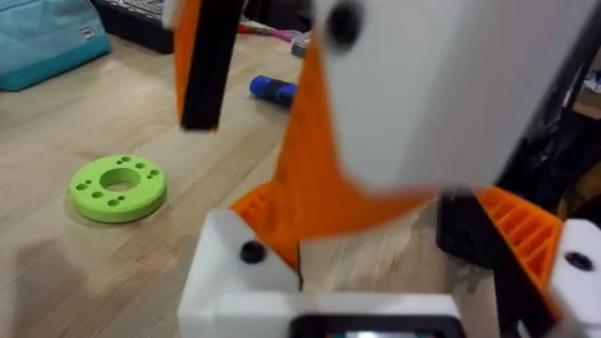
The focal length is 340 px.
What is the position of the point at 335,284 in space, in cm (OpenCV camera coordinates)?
(3.7, 10.9, 33.5)

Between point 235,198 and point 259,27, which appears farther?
point 259,27

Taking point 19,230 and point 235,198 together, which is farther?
point 235,198

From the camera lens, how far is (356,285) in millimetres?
340

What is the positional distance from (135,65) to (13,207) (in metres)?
0.360

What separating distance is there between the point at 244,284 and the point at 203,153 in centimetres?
36.3

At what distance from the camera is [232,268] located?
114 mm

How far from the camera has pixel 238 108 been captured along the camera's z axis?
0.565 meters

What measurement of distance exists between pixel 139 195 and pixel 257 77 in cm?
32.8

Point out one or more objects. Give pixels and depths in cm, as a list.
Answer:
- teal bag (43, 38): 49.1 cm

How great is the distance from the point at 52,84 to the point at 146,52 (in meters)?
0.201

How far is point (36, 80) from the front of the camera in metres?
0.484

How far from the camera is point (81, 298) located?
0.271m

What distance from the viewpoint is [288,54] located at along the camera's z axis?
2.685ft

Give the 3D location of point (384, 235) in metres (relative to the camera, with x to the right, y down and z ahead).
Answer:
(0.103, 0.074, 0.406)

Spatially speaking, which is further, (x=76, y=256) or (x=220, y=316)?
(x=76, y=256)

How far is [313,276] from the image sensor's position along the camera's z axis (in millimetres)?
337

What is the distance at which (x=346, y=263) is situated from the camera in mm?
360
